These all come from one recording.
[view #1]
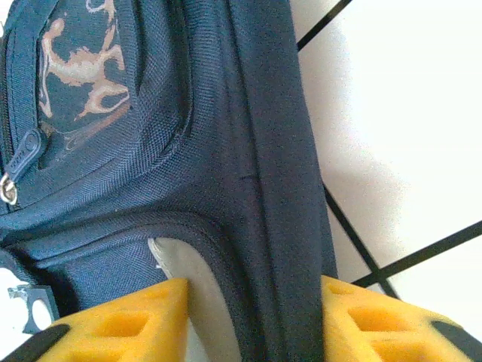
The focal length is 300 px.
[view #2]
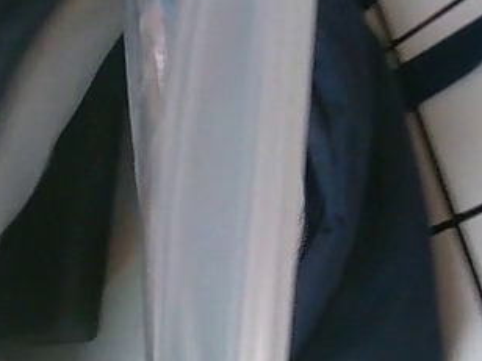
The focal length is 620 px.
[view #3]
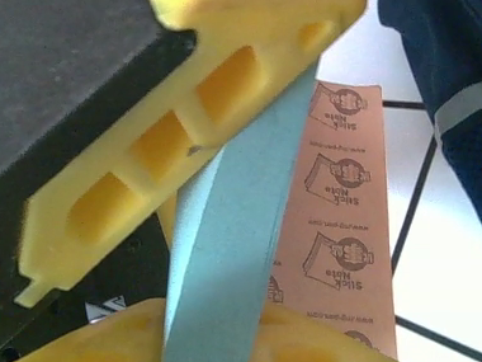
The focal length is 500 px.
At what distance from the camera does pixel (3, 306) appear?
5.7 centimeters.
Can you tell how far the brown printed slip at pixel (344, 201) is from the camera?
12.5 centimeters.
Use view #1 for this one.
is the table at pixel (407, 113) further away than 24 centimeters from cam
Nope.
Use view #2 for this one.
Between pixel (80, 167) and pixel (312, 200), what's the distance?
16.8 centimeters.
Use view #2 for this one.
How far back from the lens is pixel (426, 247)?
24.5 centimeters.
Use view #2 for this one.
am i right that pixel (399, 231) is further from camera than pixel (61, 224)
Nope.
